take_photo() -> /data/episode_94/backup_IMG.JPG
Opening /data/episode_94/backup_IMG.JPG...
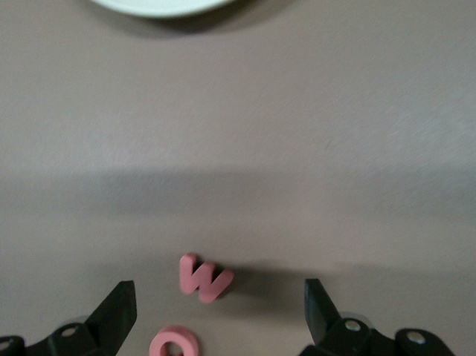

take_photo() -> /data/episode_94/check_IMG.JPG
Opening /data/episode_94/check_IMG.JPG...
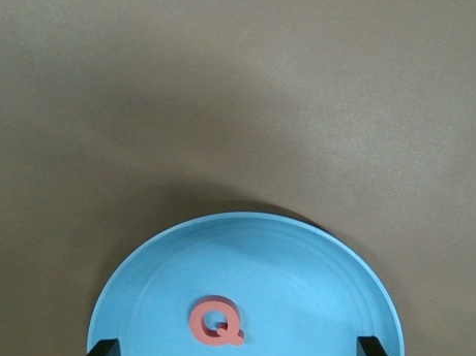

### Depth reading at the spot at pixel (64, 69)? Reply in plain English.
The camera is separated from the spot at pixel (64, 69) by 0.249 meters.

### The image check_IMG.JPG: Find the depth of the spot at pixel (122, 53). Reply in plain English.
The depth of the spot at pixel (122, 53) is 0.245 meters.

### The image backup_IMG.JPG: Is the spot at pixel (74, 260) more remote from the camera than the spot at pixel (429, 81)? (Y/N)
Y.

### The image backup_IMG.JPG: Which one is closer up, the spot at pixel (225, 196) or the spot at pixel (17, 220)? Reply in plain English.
Between the spot at pixel (225, 196) and the spot at pixel (17, 220), the one that comes first in depth is the spot at pixel (225, 196).

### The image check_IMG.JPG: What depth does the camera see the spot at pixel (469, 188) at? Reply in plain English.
The camera sees the spot at pixel (469, 188) at a depth of 0.240 meters.

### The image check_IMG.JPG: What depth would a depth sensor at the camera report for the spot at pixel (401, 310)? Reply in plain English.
From the lens, the spot at pixel (401, 310) is about 0.254 meters away.

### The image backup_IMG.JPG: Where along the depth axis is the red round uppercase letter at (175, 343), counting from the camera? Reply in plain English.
Seen from the camera, the red round uppercase letter at (175, 343) lies at a depth of 0.202 meters.

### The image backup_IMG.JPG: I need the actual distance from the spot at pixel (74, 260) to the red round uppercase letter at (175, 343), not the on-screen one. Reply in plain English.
distance from the spot at pixel (74, 260) to the red round uppercase letter at (175, 343) is roughly 0.096 meters

